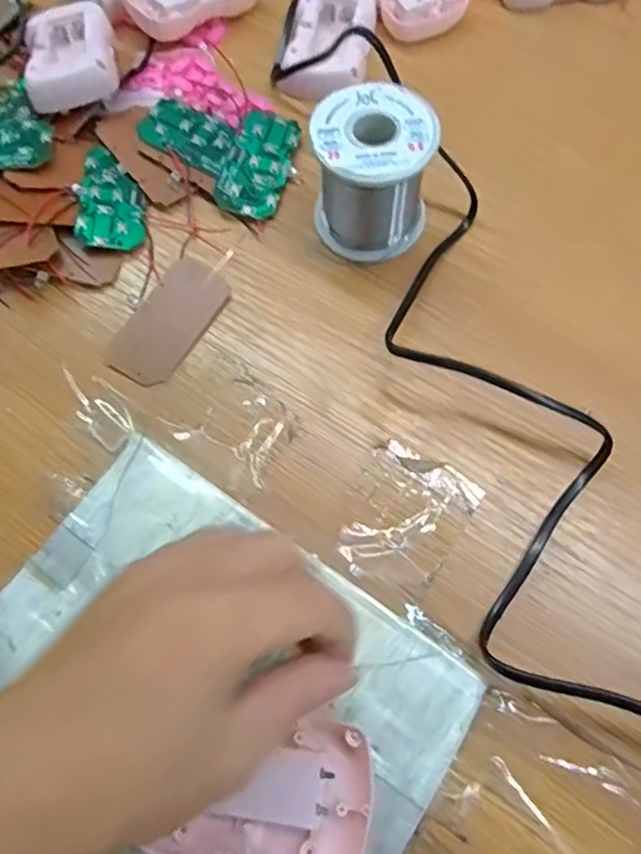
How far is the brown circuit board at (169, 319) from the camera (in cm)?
33.1
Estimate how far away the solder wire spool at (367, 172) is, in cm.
32.1
